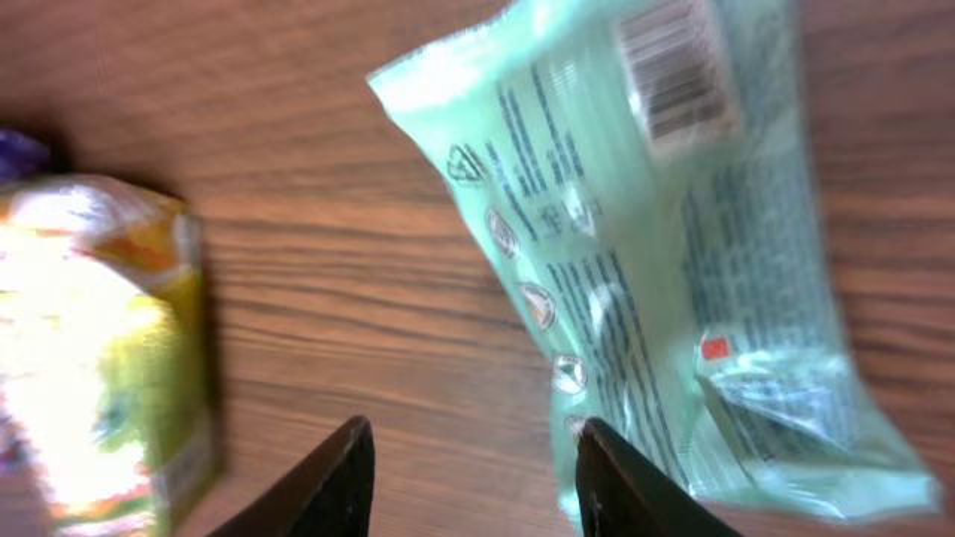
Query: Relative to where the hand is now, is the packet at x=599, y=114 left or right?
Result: right
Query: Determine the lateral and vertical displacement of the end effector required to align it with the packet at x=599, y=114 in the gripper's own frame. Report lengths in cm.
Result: 2.9 cm to the right, then 5.7 cm up
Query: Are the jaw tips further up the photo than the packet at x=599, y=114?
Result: no
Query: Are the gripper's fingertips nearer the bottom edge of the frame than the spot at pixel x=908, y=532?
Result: no
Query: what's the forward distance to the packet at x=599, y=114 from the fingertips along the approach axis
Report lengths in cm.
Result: 4.3 cm
